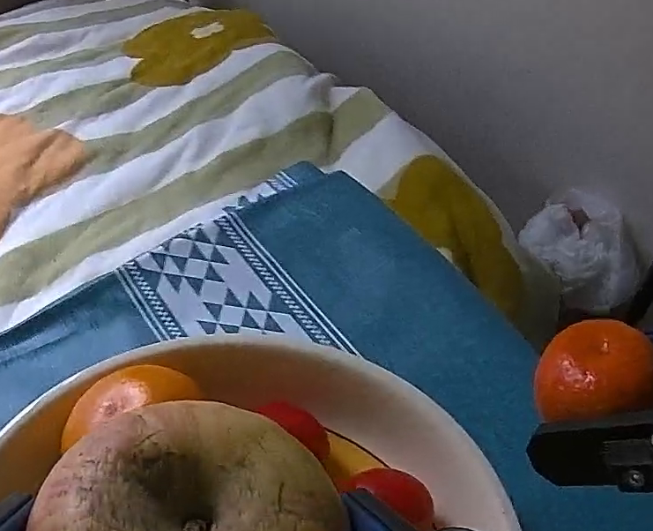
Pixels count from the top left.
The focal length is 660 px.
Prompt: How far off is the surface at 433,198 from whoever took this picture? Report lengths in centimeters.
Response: 63.9 cm

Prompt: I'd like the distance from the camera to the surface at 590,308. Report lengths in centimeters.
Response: 76.9 cm

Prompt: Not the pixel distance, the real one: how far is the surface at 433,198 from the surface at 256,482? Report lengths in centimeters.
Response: 54.2 cm

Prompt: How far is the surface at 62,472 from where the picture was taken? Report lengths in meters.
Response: 0.116 m

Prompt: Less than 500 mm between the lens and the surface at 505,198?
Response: no

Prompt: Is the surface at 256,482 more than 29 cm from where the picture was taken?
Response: no

